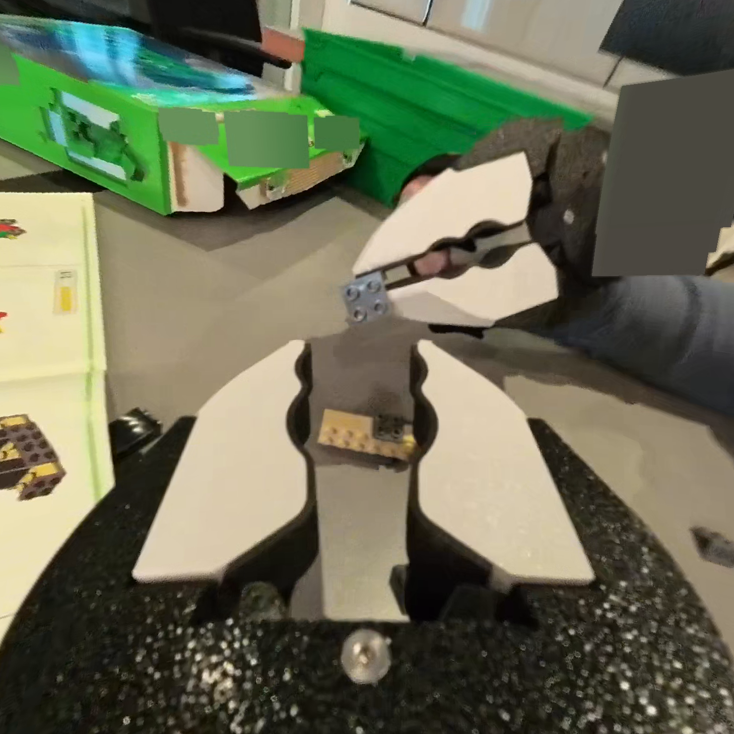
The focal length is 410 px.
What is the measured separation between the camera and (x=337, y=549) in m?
0.17

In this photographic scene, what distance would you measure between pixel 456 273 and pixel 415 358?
60 mm

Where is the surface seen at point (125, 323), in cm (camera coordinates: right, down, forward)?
(-14.2, -2.5, 23.6)

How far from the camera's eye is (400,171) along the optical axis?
17.48 inches

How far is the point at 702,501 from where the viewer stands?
0.25 m

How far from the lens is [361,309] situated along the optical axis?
0.15m

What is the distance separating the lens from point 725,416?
1.092 ft

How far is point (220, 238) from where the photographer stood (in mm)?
333

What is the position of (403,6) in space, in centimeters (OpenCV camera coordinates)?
(29.3, -293.9, 336.1)

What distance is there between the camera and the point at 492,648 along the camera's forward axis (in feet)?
0.16

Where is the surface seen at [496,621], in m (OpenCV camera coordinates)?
(0.021, 0.042, 0.067)

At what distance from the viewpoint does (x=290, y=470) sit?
0.260ft

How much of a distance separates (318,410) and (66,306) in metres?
0.16

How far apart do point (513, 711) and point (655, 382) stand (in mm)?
367

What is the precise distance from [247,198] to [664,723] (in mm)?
333

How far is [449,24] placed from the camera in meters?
3.31
